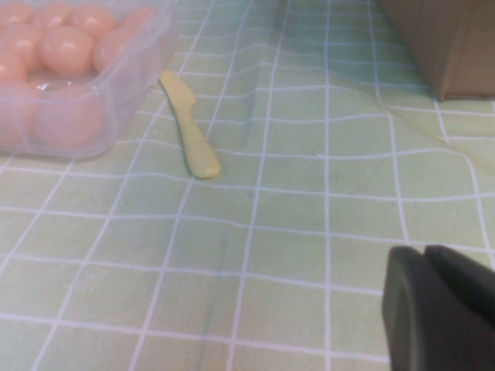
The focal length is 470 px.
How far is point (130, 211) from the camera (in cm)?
30.7
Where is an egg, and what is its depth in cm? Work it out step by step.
Pixel: (66, 46)
Edges: (39, 51), (92, 51)
Span in the image = 92 − 39 = 53 px
Actual span ≈ 4.6 cm
Depth = focal length × actual span ÷ span in the image = 470 × 4.6 ÷ 53 = 40.8 cm
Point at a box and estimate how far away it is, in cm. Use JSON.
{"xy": [447, 36], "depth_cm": 35.4}
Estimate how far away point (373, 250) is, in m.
0.27
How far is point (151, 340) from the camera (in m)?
0.24
